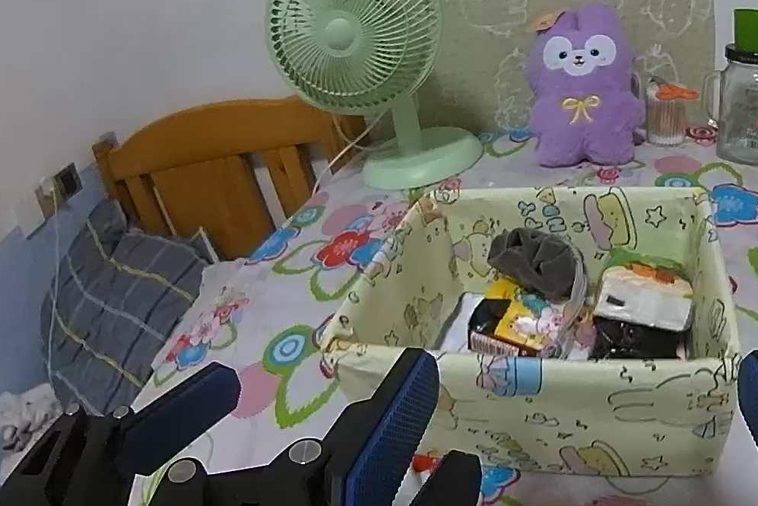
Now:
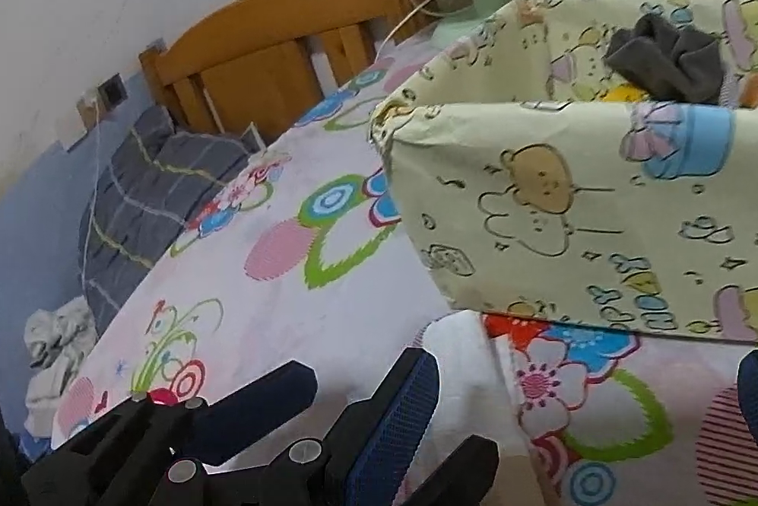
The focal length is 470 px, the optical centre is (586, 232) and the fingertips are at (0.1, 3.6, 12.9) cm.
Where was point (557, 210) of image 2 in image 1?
[446, 408]
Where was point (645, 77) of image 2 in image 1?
[516, 279]
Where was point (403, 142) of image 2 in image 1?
[345, 366]
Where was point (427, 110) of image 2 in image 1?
[357, 349]
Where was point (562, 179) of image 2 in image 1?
[445, 395]
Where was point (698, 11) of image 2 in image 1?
[563, 206]
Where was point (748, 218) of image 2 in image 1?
[566, 413]
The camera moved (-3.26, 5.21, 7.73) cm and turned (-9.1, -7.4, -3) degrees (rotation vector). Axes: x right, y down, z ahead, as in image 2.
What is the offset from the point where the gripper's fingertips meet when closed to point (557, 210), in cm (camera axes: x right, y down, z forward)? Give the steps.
Match in image 1: (446, 408)
Lens distortion: too large to triangulate
Depth ≈ 14.0 cm
Right of the camera = (x − centre x) × depth / focal length = (557 − 586) × 14.0 / 470 = -0.9 cm
Down from the camera = (y − centre y) × depth / focal length = (210 − 232) × 14.0 / 470 = -0.7 cm
Offset = (right, down, depth) − fingertips = (-0.9, -0.7, 14.0) − (0.1, 3.6, 12.9) = (-1.0, -4.3, 1.1) cm
Between the fingers? no
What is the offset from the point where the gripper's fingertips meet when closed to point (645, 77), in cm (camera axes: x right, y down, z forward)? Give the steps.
Match in image 1: (516, 279)
Lens distortion: small
With the camera's turn undone = (516, 279) rotated by (9.1, 7.4, 3) degrees = (577, 202)
Disparity in y = 202 − 77 = 125 px
Pixels from centre = 202 − 232 = -30 px
Depth = (focal length × move down − pixels from centre × move ahead) / disparity = (470 × 5.21 − (-30) × 7.73) / 125 = (2448.7 − (-231.9)) / 125 = 2680.6 / 125 = 21.4 cm
Right of the camera ≈ 2.8 cm
Down from the camera ≈ -7.4 cm
Offset = (right, down, depth) − fingertips = (2.8, -7.4, 21.4) − (0.1, 3.6, 12.9) = (2.7, -11.0, 8.5) cm
Between the fingers? no
